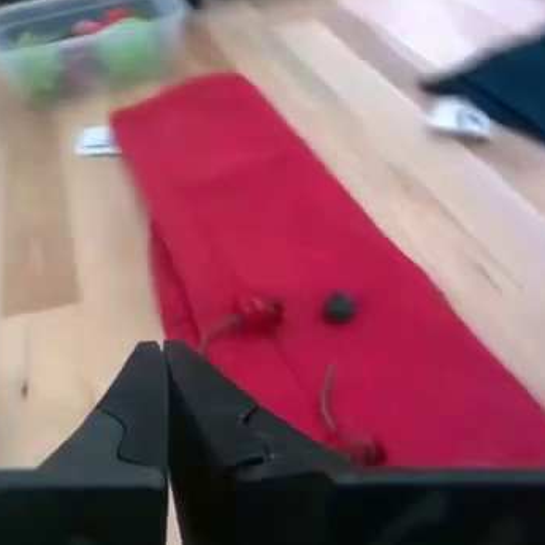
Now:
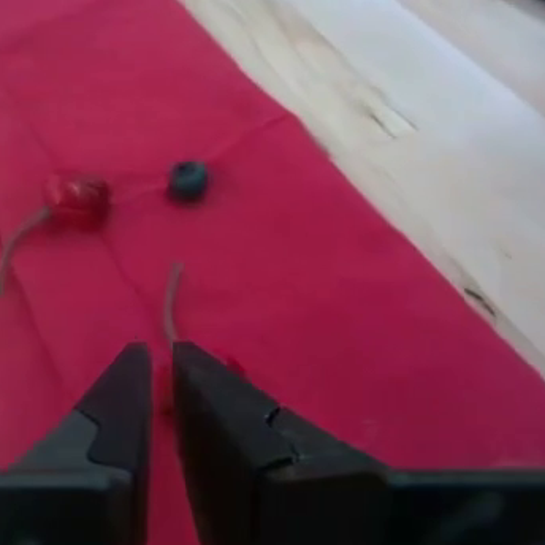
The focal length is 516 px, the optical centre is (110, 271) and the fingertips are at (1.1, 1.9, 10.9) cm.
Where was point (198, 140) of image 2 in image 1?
[347, 278]
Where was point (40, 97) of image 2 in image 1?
[224, 229]
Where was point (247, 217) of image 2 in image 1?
[385, 340]
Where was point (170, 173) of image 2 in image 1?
[326, 300]
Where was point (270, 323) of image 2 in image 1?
[402, 419]
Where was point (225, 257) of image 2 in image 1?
[369, 367]
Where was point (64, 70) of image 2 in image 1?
[241, 211]
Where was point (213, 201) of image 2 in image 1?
[359, 325]
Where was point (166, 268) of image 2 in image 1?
[322, 369]
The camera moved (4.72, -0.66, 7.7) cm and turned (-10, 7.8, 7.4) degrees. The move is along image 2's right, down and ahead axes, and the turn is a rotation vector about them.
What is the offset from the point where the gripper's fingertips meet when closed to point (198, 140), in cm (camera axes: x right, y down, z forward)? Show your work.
Match in image 1: (347, 278)
Lens distortion: small
Corrected for the turn = (347, 278) rotated by (10, -7.8, -7.4) degrees = (263, 164)
Parallax in x = 263 - 198 = 65 px
Pixels from centre = 263 - 110 = 153 px
Depth = (focal length × move right - pixels from centre × move ahead) / parallax = (516 × 4.72 - 153 × 7.7) / 65 = (2435.52 - 1178.1) / 65 = 1257.42 / 65 = 19.3 cm
Right of the camera = (x - centre x) × depth / focal length = (198 - 110) × 19.3 / 516 = 3.3 cm
Down from the camera = (y - centre y) × depth / focal length = (140 - 271) × 19.3 / 516 = -4.9 cm
Offset = (right, down, depth) - fingertips = (3.3, -4.9, 19.3) - (1.1, 1.9, 10.9) = (2.2, -6.8, 8.4) cm
Between the fingers? no
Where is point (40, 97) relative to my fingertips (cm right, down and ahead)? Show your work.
Match in image 1: (224, 229)
Lens distortion: small
Corrected for the turn = (224, 229) rotated by (10, -7.8, -7.4) degrees = (142, 128)
Parallax in x = 142 - 40 = 102 px
Pixels from centre = 142 - 110 = 32 px
Depth = (focal length × move right - pixels from centre × move ahead) / parallax = (516 × 4.72 - 32 × 7.7) / 102 = (2435.52 - 246.4) / 102 = 2189.12 / 102 = 21.5 cm
Right of the camera = (x - centre x) × depth / focal length = (40 - 110) × 21.5 / 516 = -2.9 cm
Down from the camera = (y - centre y) × depth / focal length = (97 - 271) × 21.5 / 516 = -7.2 cm
Offset = (right, down, depth) - fingertips = (-2.9, -7.2, 21.5) - (1.1, 1.9, 10.9) = (-4.0, -9.1, 10.6) cm
Between the fingers? no
